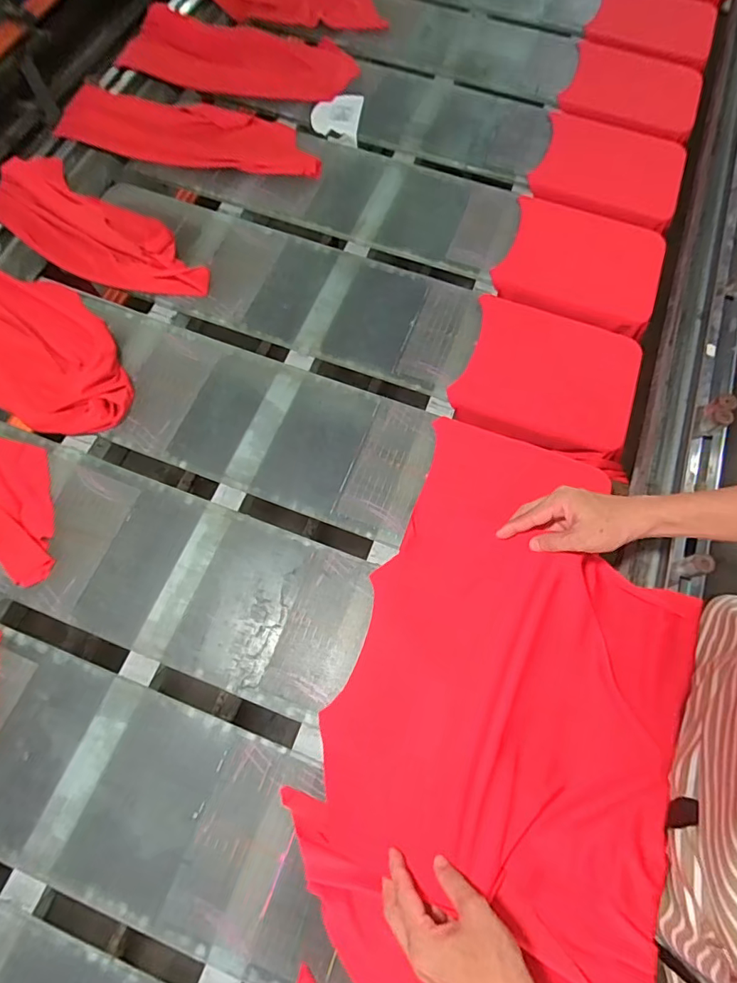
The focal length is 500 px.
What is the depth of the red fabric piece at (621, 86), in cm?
94.0
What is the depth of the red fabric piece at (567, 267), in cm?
80.5
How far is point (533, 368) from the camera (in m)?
0.710
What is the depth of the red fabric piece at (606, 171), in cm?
86.7
